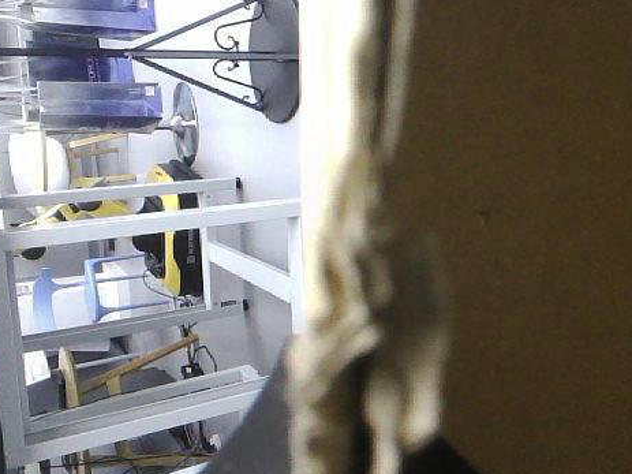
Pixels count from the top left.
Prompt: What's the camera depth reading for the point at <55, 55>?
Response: 11.3 feet

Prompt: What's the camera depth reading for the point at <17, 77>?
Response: 11.6 feet

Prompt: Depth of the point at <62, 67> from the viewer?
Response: 11.4 feet

